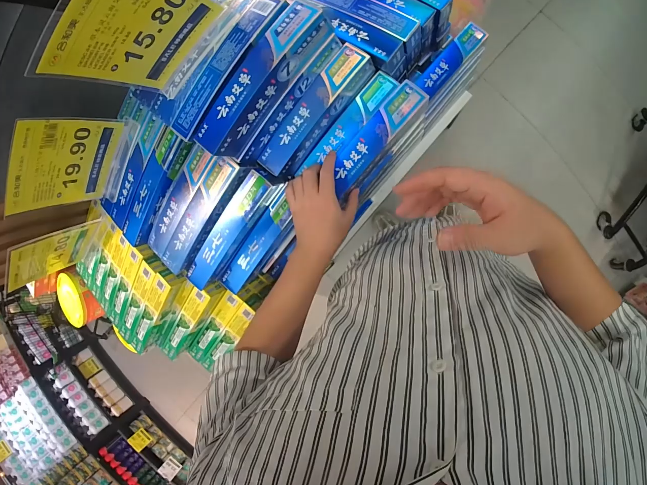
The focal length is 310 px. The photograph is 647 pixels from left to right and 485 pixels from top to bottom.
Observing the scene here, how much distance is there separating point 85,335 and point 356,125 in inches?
112.37

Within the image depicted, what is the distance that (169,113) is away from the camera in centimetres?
36.2

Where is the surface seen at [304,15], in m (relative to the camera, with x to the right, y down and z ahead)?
(-0.023, -0.264, 0.289)

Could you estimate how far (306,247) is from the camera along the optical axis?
435 millimetres

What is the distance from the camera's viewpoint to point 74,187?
0.37 m

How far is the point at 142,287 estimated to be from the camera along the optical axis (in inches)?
19.26

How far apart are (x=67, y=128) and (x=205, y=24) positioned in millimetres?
233

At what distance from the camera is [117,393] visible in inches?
80.67

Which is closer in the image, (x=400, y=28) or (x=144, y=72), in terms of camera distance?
(x=144, y=72)

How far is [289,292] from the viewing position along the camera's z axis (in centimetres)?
42.5

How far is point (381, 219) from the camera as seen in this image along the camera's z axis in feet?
4.07

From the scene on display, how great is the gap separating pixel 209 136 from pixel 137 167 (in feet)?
0.60

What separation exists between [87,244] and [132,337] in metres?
0.22

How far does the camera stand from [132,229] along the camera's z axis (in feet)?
1.51

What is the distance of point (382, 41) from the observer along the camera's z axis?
0.36 m

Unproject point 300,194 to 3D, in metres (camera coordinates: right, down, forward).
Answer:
(-0.032, -0.069, 0.438)

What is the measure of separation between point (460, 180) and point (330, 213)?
0.22 metres

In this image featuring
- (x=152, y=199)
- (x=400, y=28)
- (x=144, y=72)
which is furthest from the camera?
(x=152, y=199)

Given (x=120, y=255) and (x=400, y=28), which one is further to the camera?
(x=120, y=255)

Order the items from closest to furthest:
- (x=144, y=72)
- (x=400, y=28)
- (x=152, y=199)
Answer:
(x=144, y=72)
(x=400, y=28)
(x=152, y=199)

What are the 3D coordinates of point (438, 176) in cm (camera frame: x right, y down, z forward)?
(9.2, -5.4, 23.5)

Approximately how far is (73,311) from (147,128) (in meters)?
0.49

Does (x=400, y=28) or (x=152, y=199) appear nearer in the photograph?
(x=400, y=28)
